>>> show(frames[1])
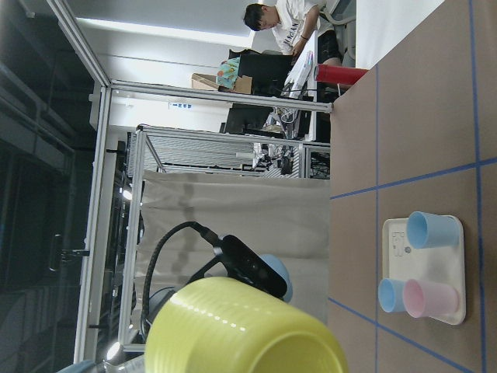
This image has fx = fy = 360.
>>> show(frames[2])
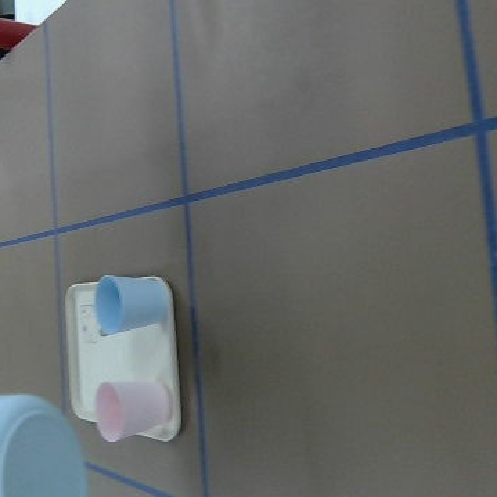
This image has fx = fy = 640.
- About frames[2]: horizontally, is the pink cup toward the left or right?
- Left
